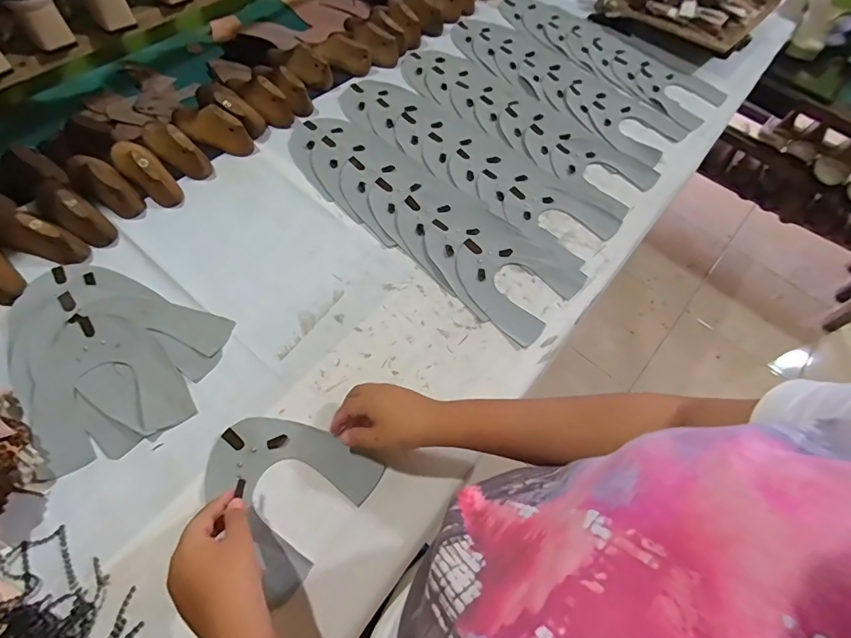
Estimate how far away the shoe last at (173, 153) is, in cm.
66.3
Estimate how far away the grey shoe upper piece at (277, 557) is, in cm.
46.9
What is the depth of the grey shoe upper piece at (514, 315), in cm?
62.5
